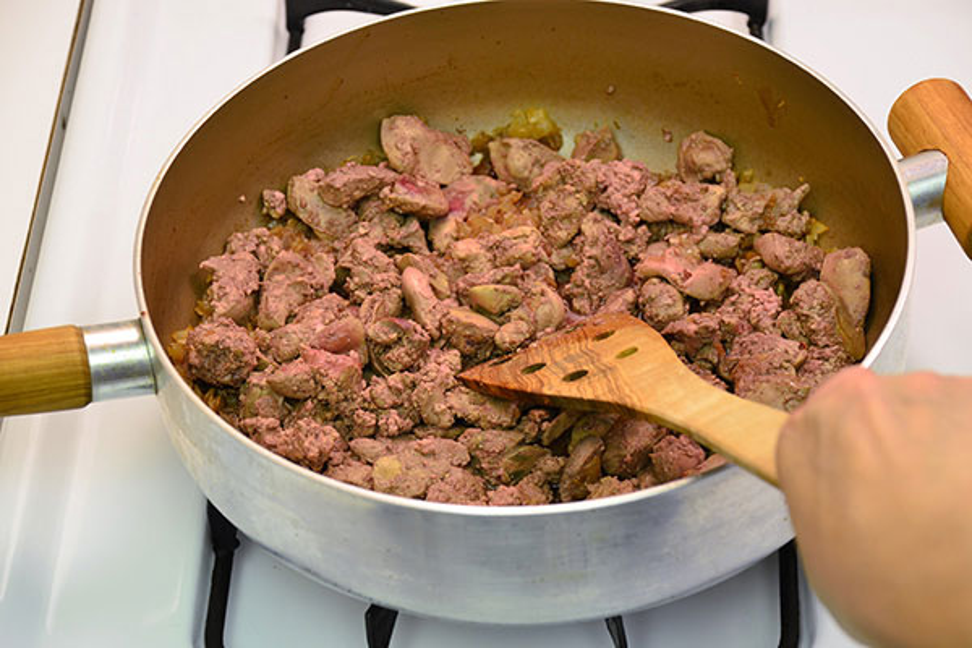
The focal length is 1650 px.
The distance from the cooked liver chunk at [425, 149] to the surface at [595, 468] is 18.5 centimetres.
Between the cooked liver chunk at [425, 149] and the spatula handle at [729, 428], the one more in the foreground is the spatula handle.
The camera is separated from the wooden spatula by 56.6 centimetres.
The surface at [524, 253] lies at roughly 66.5 centimetres from the camera.
